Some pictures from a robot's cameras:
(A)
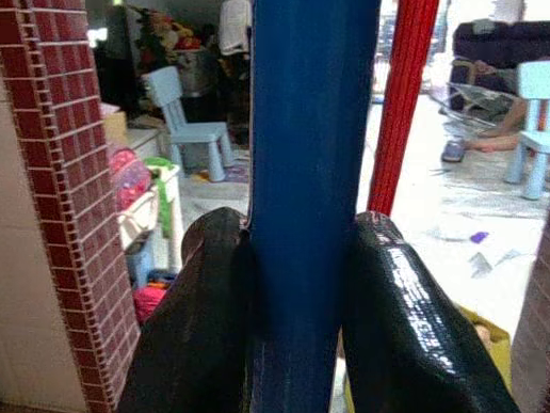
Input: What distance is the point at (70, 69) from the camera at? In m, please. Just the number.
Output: 0.788
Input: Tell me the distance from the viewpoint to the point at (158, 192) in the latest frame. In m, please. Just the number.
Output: 1.250
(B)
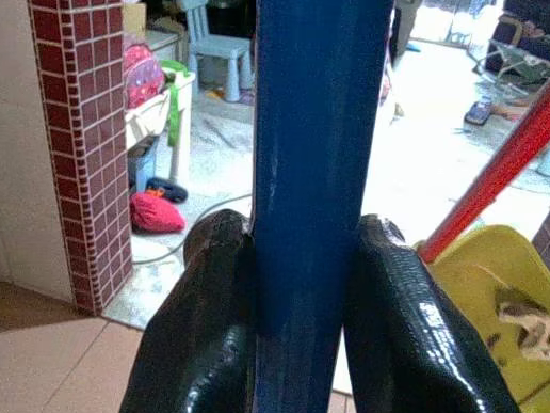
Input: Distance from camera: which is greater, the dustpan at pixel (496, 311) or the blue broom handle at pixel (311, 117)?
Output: dustpan
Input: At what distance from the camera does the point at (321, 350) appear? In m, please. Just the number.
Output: 0.090
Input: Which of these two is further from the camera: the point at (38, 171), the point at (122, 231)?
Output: point at (122, 231)
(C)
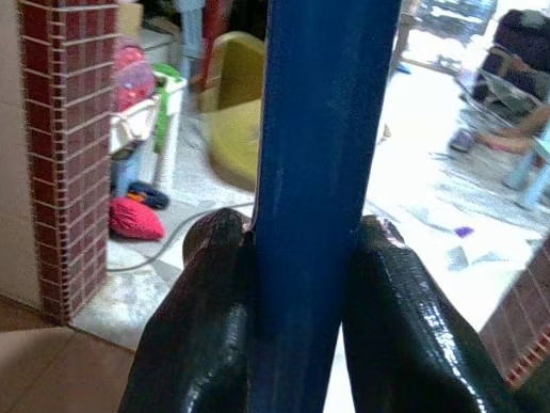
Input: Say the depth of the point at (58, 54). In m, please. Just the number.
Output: 0.680
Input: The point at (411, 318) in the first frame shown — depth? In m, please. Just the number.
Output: 0.064
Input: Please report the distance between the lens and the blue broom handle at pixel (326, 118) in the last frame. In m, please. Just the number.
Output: 0.067
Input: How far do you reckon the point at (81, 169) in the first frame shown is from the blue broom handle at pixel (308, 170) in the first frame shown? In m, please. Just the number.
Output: 0.841
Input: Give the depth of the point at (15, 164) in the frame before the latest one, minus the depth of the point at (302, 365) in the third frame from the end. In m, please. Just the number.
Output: 0.778
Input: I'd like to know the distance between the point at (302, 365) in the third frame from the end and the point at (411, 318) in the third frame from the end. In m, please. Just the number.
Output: 0.035
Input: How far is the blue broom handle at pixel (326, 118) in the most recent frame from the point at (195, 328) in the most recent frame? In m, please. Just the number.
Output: 0.036
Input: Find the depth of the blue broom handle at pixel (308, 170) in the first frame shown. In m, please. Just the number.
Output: 0.073
